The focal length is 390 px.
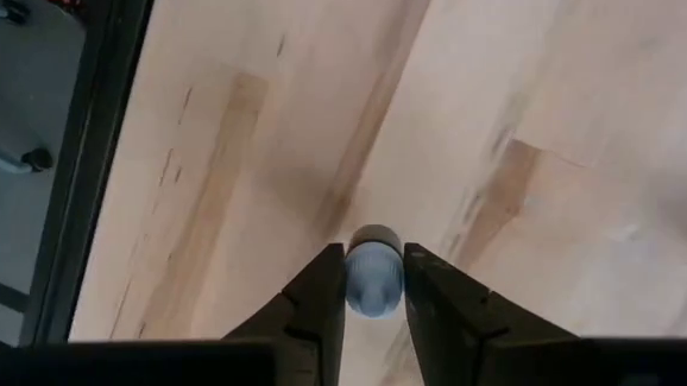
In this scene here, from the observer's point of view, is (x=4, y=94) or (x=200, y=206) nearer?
(x=200, y=206)

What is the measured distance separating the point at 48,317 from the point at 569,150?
0.212 metres

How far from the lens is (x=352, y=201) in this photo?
141mm

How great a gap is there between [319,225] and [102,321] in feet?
0.335

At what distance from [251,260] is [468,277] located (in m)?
0.092

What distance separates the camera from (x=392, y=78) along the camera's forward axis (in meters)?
0.132

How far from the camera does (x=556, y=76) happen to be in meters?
0.128

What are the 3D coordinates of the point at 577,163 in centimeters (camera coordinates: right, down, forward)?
(8.0, -1.0, 13.2)

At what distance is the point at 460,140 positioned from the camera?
0.134 meters

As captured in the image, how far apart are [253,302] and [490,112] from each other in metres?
0.112

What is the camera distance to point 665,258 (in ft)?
0.442

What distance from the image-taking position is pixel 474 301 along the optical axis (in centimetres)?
7.0

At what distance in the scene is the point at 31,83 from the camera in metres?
1.069

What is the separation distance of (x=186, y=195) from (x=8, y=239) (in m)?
1.423

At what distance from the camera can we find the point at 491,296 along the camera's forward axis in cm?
7.2

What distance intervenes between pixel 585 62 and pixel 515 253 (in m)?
0.068

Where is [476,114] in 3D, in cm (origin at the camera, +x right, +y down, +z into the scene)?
(4.5, -2.7, 13.2)

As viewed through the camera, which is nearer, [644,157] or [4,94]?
[644,157]

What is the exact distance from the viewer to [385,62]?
132mm

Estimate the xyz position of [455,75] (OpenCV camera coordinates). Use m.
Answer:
(0.038, -0.040, 0.131)
